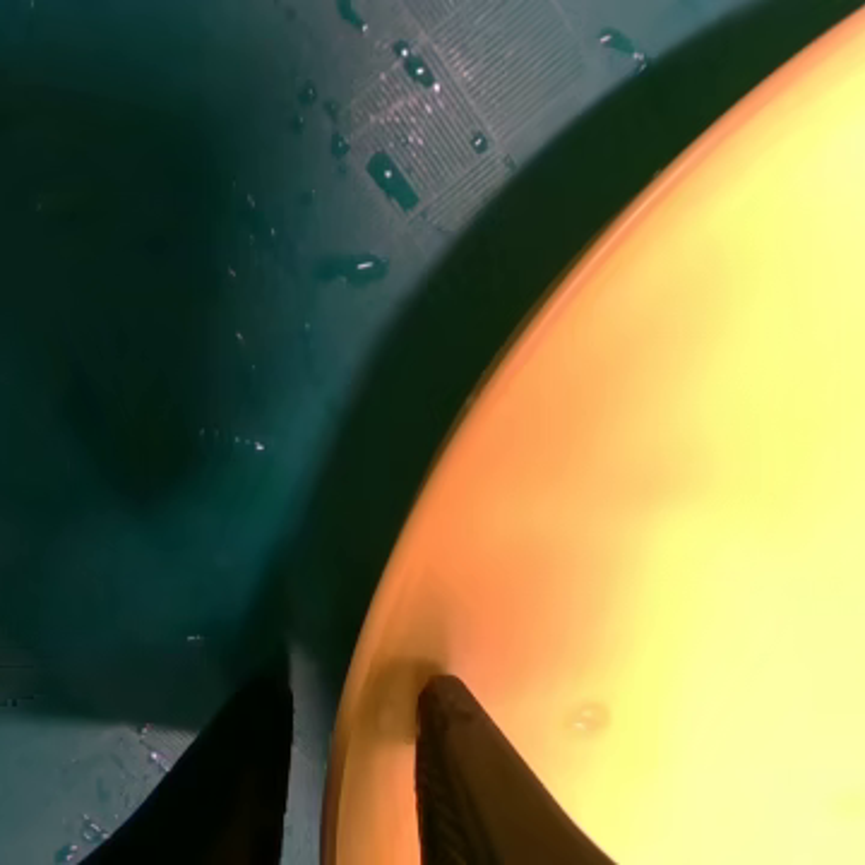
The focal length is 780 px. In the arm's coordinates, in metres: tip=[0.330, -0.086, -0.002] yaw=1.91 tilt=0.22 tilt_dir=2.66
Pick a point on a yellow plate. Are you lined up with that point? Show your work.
Yellow plate: at (753, 575)
Going straight down, the gripper lands at: (346, 711)
Error right in the picture ≈ 0.053 m
Error up in the picture ≈ 0.014 m
Picture right, in the arm's axes = (cos(yaw), sin(yaw)) = (cos(1.91), sin(1.91)) = (-0.333, 0.943)
Picture up, in the arm's axes = (-sin(yaw), cos(yaw)) = (-0.943, -0.333)
Move = error right × picture right + error up × picture up = 0.053 × (-0.333, 0.943) + 0.014 × (-0.943, -0.333) = (-0.031, 0.045) m
Target = tip + move = (0.330, -0.086) + (-0.031, 0.045) = (0.299, -0.041) m
Distance to move = √((-0.031)² + 0.045²) = 0.055 m
Lined up (within 0.02 m)? 0.055 ≥ 0.02, so no
